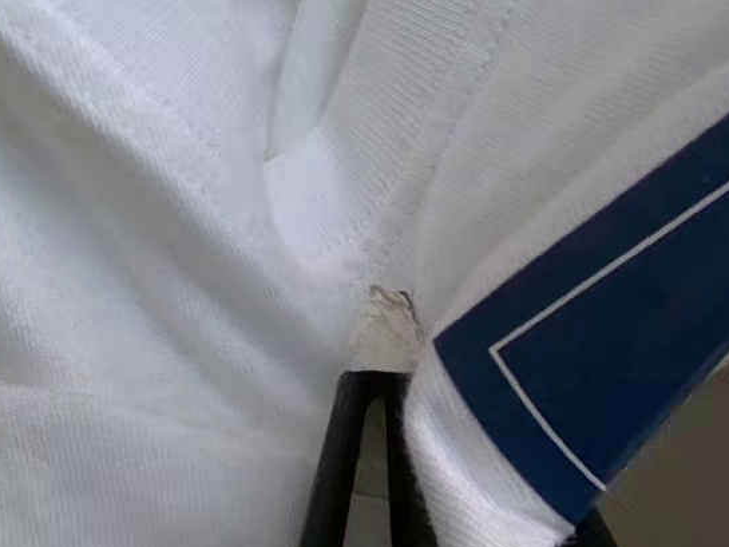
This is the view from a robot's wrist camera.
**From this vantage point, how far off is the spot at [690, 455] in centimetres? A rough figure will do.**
Maybe 63 cm.

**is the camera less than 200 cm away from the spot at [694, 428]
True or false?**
true

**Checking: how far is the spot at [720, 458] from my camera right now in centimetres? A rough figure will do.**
Somewhere near 63 cm.

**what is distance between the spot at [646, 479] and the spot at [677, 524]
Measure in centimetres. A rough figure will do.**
~6 cm

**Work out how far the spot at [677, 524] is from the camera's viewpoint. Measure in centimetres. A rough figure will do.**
That's 66 cm.

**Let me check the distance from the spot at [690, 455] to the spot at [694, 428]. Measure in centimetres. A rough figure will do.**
Around 2 cm.

